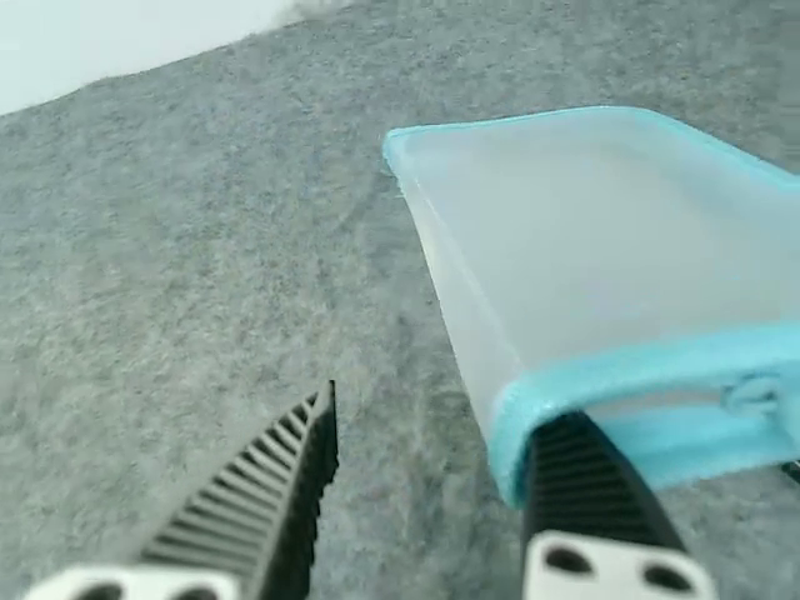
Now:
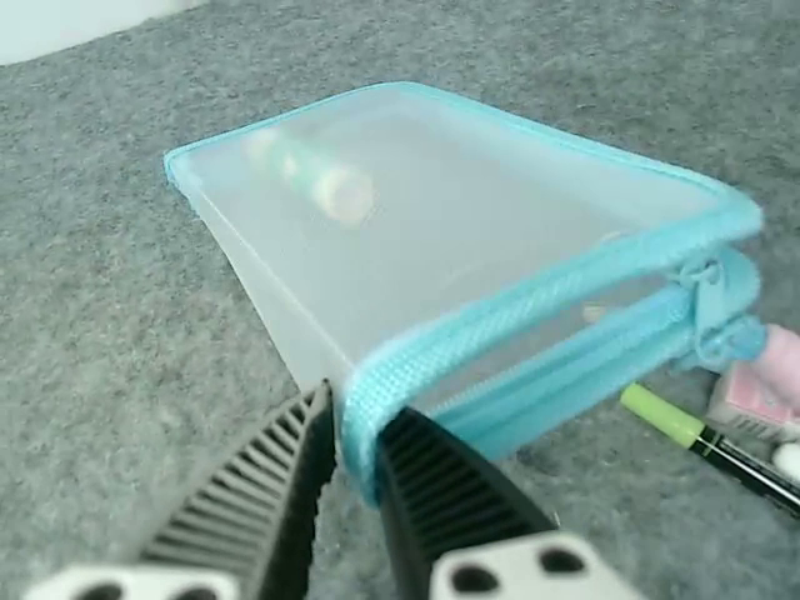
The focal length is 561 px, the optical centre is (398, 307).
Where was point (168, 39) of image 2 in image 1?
[269, 55]
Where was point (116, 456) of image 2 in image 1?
[220, 446]
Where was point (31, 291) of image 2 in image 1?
[143, 290]
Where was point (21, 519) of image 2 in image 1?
[134, 497]
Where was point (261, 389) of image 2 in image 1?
[351, 392]
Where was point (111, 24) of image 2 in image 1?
[214, 39]
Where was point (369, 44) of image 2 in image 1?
[458, 63]
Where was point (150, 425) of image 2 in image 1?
[249, 419]
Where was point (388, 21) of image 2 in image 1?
[477, 41]
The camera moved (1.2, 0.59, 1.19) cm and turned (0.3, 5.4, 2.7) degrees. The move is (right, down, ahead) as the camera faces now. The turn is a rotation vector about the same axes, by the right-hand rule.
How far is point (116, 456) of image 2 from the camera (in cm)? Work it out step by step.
In image 1: (220, 446)
Lens distortion: small
Corrected for the turn = (220, 446) rotated by (-0.3, -5.4, -2.7) degrees = (167, 464)
Disparity in x = 167 - 116 = 51 px
Pixels from centre = 167 - 398 = -231 px
Depth = (focal length · move right - pixels from centre · move ahead) / disparity = (561 · 1.2 - (-231) · 1.19) / 51 = (673.2 - (-274.89)) / 51 = 948.09 / 51 = 18.6 cm
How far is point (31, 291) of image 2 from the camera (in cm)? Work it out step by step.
In image 1: (143, 290)
Lens distortion: small
Corrected for the turn = (143, 290) rotated by (-0.3, -5.4, -2.7) degrees = (76, 306)
Disparity in x = 76 - 31 = 45 px
Pixels from centre = 76 - 398 = -322 px
Depth = (focal length · move right - pixels from centre · move ahead) / disparity = (561 · 1.2 - (-322) · 1.19) / 45 = (673.2 - (-383.18)) / 45 = 1056.38 / 45 = 23.5 cm
